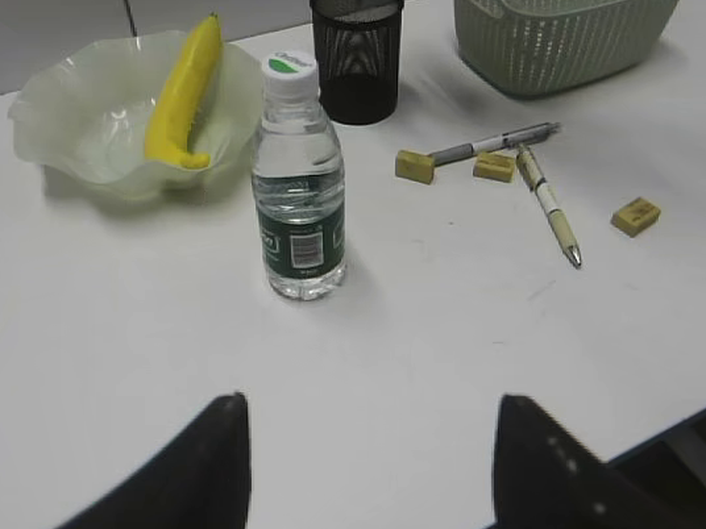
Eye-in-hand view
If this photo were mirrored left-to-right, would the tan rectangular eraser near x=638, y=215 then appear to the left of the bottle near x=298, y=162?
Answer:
yes
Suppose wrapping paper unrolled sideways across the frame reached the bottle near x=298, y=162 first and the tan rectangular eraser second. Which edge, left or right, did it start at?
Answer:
left
